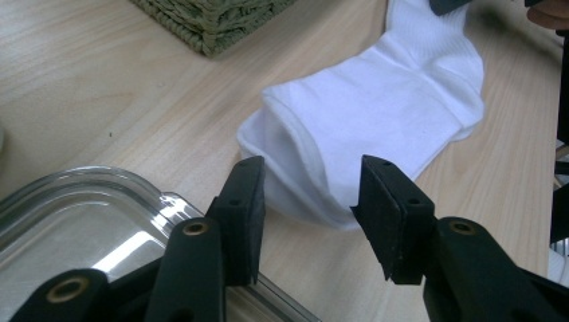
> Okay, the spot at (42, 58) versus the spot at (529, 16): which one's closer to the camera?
The spot at (42, 58)
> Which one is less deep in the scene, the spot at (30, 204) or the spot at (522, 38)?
The spot at (30, 204)
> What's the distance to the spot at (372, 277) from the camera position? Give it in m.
Roughly 0.135 metres
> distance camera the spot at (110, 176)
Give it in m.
Roughly 0.117 metres
